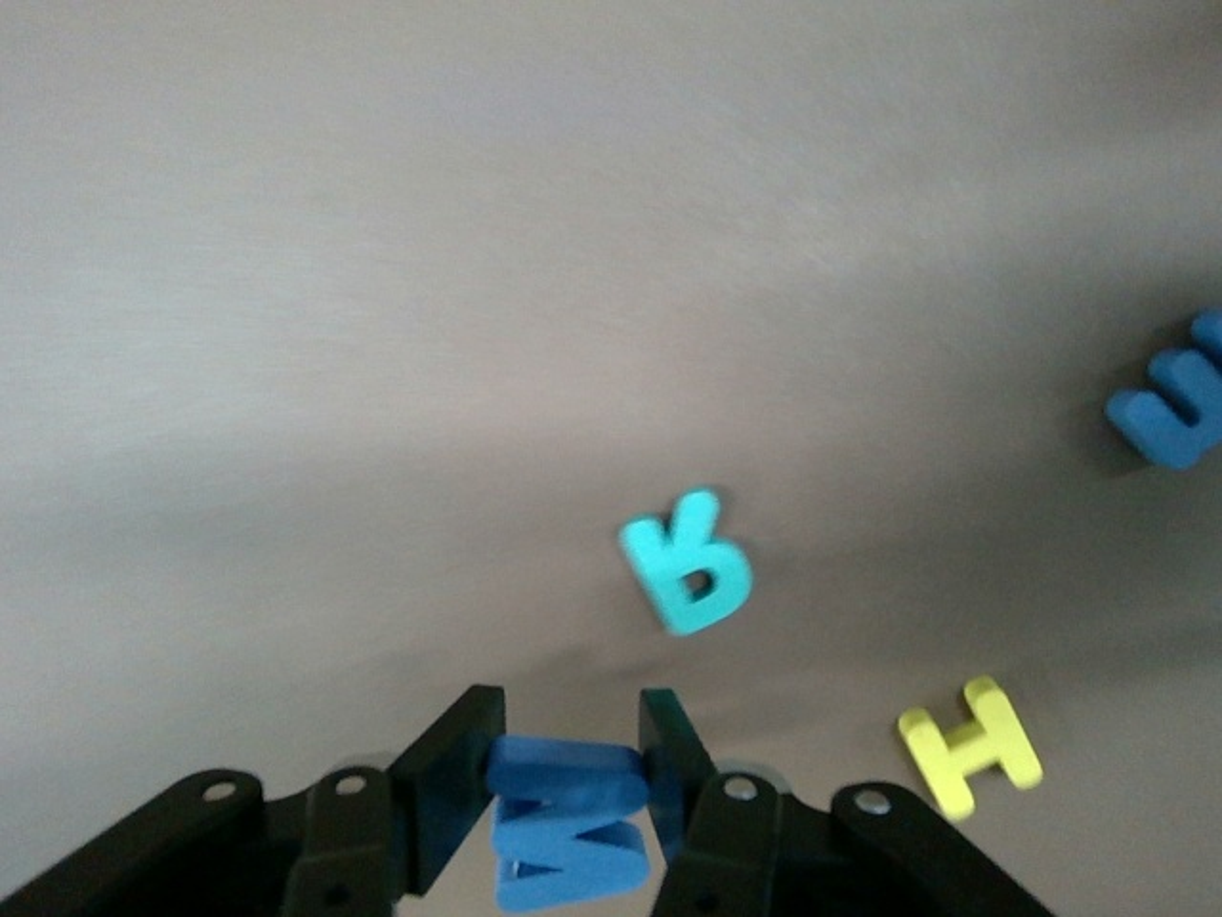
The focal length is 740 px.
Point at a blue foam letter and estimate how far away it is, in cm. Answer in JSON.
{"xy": [663, 558], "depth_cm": 18.9}
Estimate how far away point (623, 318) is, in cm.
18.7
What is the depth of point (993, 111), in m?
0.177
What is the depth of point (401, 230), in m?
0.183
